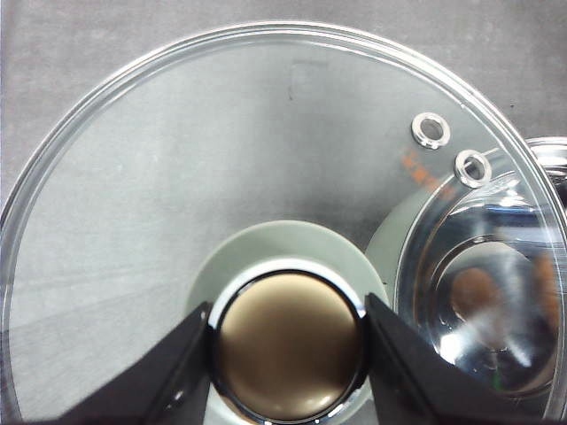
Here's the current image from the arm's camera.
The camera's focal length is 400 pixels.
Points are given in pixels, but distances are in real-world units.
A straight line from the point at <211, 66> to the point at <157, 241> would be 185 millimeters long.
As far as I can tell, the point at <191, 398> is 96 millimeters from the camera.
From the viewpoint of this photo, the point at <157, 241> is 398 millimeters away.
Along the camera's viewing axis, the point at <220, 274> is 124 millimeters out.
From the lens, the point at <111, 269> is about 388 millimeters away.
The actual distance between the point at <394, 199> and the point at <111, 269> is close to 289 millimeters.
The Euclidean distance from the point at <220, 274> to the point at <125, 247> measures 305 millimeters.
